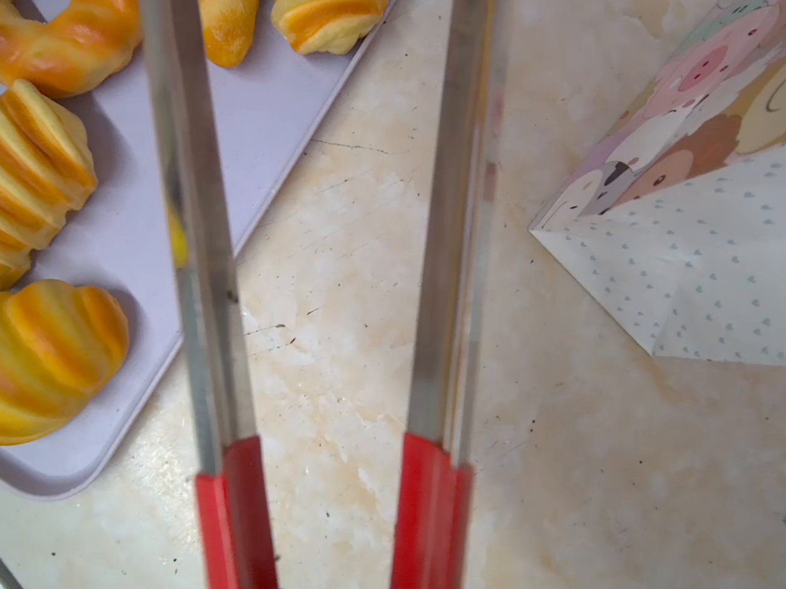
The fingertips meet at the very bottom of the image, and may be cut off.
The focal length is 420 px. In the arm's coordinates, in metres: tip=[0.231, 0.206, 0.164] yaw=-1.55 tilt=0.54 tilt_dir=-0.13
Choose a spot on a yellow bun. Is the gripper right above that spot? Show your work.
Yellow bun: pixel (37, 344)
Spot straight below the gripper: (304, 443)
Offset right in the image ~ -0.125 m
Offset up in the image ~ 0.054 m
Image right, in the arm's axes = (cos(yaw), sin(yaw)) = (cos(-1.55), sin(-1.55)) = (0.021, -1.000)
Image up, in the arm's axes = (-sin(yaw), cos(yaw)) = (1.000, 0.021)
Move = offset right * image right + offset up * image up = -0.125 * (0.021, -1.000) + 0.054 * (1.000, 0.021) = (0.051, 0.126) m
New position = tip + move = (0.231, 0.206) + (0.051, 0.126) = (0.282, 0.332) m
Distance to move = sqrt(0.051**2 + 0.126**2) = 0.136 m
Lined up (within 0.02 m)? 0.136 >= 0.02, so no
